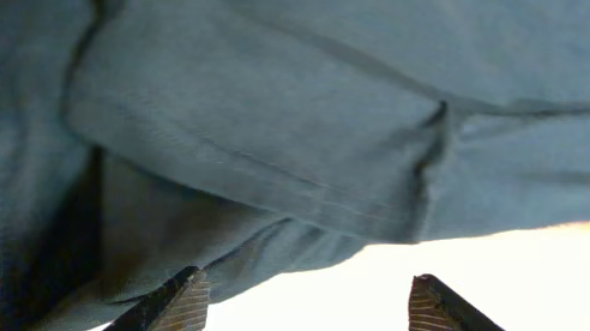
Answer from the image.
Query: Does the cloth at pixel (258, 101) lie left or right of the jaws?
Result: It's left for the cloth at pixel (258, 101).
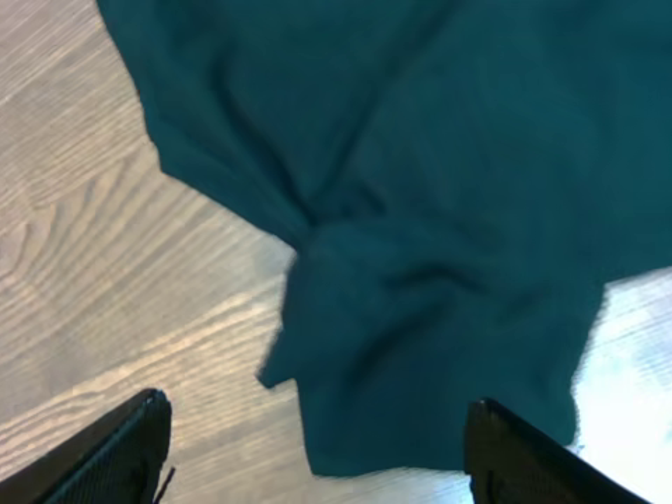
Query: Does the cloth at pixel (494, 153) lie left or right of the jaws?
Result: It's right for the cloth at pixel (494, 153).
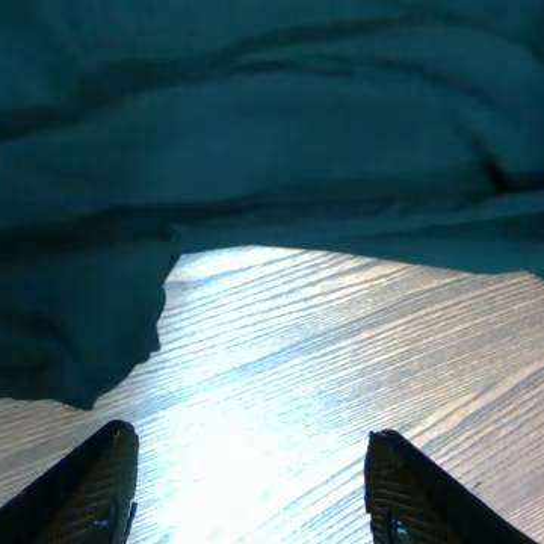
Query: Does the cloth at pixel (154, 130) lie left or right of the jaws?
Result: It's left for the cloth at pixel (154, 130).
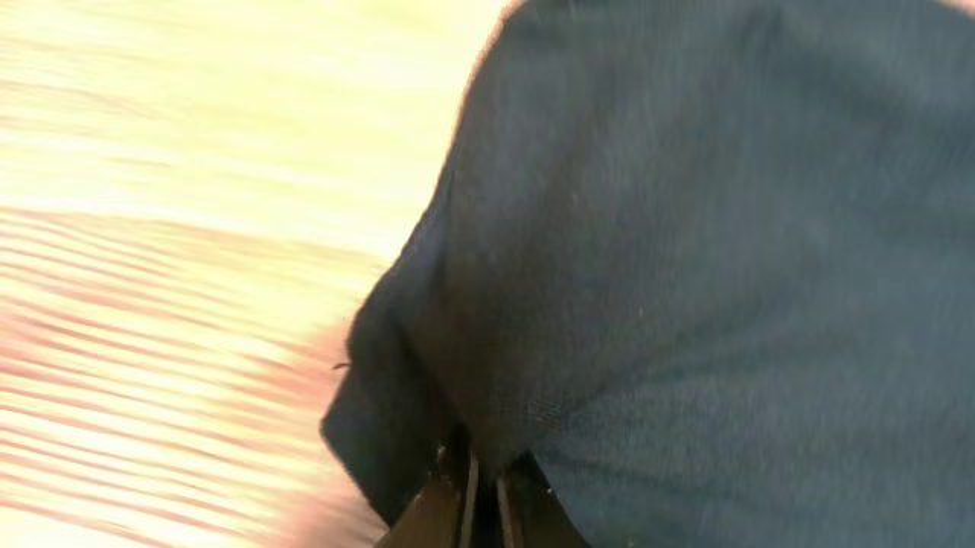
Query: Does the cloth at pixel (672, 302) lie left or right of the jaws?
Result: It's right for the cloth at pixel (672, 302).
